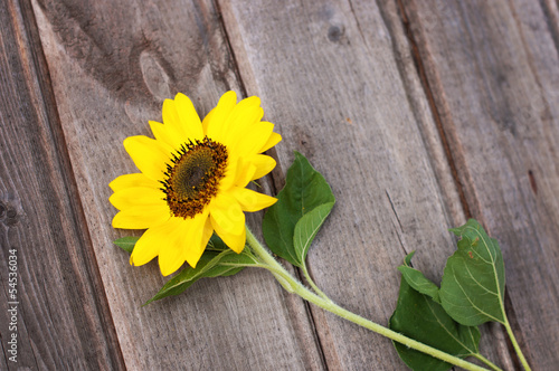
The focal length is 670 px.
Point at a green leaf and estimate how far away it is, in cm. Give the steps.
Pixel: (296, 208)
Edge pixels: (282, 257), (311, 165)
Apparent size = sqrt((311 - 282)**2 + (257 - 165)**2) = 96 px
Real size ~ 5.9 cm
Depth = focal length * real size / apparent size = 670 * 5.9 / 96 = 41.2 cm
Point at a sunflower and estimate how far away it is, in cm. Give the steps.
Pixel: (195, 179)
Edge pixels: (130, 262), (257, 98)
Apparent size = sqrt((257 - 130)**2 + (262 - 98)**2) = 207 px
Real size ~ 11.8 cm
Depth = focal length * real size / apparent size = 670 * 11.8 / 207 = 38.2 cm
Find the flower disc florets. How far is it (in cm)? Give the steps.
Pixel: (193, 177)
Edge pixels: (174, 216), (212, 141)
Apparent size = sqrt((212 - 174)**2 + (216 - 141)**2) = 84 px
Real size ~ 4.8 cm
Depth = focal length * real size / apparent size = 670 * 4.8 / 84 = 38.3 cm
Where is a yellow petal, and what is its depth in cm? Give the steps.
Pixel: (141, 217)
Edge pixels: (113, 221), (170, 212)
Apparent size = sqrt((170 - 113)**2 + (221 - 212)**2) = 58 px
Real size ~ 3.3 cm
Depth = focal length * real size / apparent size = 670 * 3.3 / 58 = 38.1 cm
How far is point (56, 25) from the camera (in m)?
0.432
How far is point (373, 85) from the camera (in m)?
0.461
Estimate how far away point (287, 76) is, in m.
0.451
